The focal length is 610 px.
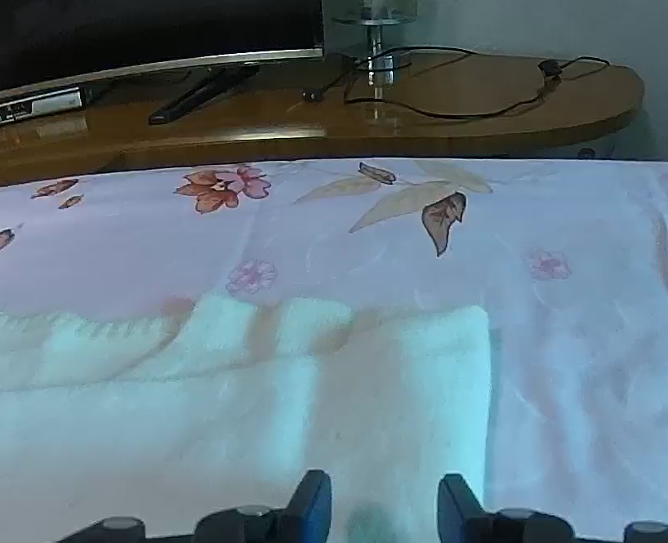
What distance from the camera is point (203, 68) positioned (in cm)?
92.8

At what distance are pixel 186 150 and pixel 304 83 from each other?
0.239 metres

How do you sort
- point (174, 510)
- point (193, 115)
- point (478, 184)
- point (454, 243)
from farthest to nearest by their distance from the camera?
point (193, 115)
point (478, 184)
point (454, 243)
point (174, 510)

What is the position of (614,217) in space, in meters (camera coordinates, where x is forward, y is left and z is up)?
(0.347, -0.172, 0.037)

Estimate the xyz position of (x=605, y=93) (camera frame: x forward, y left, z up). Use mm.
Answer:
(829, -402, 281)

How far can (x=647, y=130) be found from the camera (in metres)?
1.039

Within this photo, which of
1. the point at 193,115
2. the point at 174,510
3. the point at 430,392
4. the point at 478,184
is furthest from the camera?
the point at 193,115

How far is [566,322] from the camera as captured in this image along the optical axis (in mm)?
268

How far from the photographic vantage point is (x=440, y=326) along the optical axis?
249 millimetres

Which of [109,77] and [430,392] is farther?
[109,77]

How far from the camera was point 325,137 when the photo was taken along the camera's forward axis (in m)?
0.705

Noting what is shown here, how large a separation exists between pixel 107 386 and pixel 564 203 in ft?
0.932

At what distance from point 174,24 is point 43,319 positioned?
64.4 centimetres

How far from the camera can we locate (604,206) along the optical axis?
35.9 centimetres

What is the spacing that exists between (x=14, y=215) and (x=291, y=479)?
33.6cm

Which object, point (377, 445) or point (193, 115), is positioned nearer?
point (377, 445)

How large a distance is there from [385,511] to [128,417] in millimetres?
111

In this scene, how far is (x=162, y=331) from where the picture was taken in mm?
279

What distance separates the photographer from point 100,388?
24.5cm

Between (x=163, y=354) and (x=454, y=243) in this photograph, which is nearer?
(x=163, y=354)

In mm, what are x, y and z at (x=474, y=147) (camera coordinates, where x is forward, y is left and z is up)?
(689, -162, 148)

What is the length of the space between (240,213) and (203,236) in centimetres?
3.1

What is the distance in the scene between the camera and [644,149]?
105.9 centimetres
